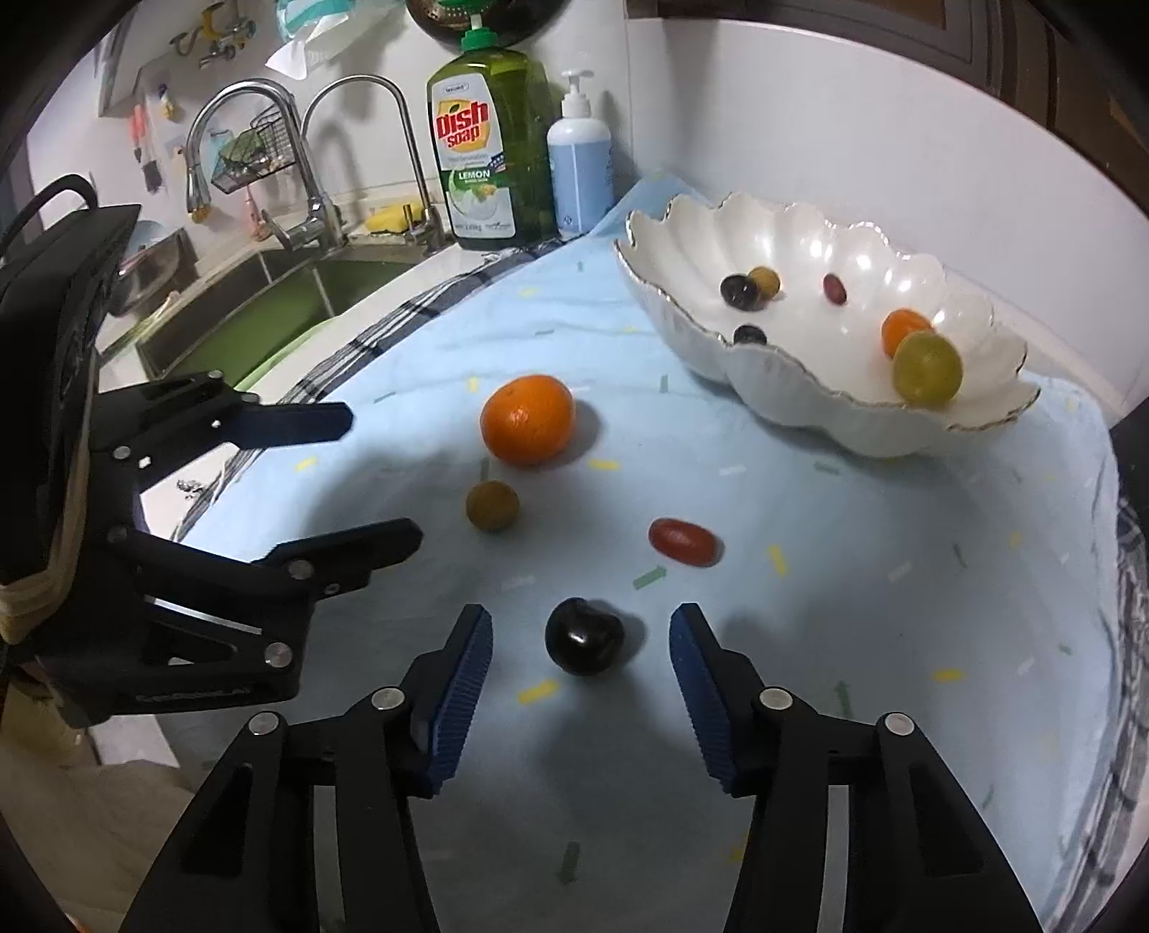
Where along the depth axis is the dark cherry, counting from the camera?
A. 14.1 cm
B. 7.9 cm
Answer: A.
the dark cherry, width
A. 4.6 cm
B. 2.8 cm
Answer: B.
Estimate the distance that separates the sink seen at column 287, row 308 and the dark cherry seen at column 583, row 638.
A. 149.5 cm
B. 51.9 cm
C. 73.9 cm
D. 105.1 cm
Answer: C.
